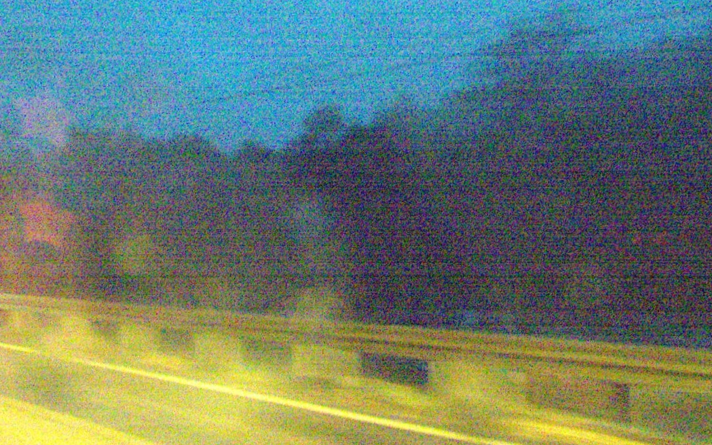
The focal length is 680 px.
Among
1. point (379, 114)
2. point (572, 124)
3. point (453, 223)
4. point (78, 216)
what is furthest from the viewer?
point (379, 114)

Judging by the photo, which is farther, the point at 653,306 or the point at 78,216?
the point at 78,216

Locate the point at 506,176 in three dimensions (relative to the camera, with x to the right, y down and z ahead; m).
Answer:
(6.74, -2.00, 30.49)

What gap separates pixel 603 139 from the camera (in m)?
26.9

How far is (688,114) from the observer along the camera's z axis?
26300mm

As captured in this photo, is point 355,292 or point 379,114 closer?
point 355,292

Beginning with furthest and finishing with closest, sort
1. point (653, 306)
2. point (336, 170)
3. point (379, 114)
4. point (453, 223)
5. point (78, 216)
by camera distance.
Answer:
point (379, 114)
point (336, 170)
point (78, 216)
point (653, 306)
point (453, 223)

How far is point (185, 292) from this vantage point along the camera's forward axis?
43941mm

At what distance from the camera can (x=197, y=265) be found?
142ft

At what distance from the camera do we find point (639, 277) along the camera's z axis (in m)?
31.5

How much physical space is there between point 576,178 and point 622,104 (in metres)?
4.35

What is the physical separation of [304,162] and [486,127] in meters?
31.0

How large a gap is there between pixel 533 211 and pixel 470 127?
4874 mm

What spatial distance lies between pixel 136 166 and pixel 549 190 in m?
58.8

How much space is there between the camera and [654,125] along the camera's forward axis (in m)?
35.4

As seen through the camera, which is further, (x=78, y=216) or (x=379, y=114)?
(x=379, y=114)

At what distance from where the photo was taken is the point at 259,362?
28430 mm

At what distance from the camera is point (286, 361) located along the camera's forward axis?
27682mm

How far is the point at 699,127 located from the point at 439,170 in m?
11.9

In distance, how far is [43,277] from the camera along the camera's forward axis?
178 ft

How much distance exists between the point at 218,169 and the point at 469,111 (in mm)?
35128

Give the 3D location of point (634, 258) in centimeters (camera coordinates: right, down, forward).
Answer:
(1438, 180, 3499)

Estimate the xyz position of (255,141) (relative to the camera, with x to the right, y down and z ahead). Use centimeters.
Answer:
(-1074, -834, 7233)
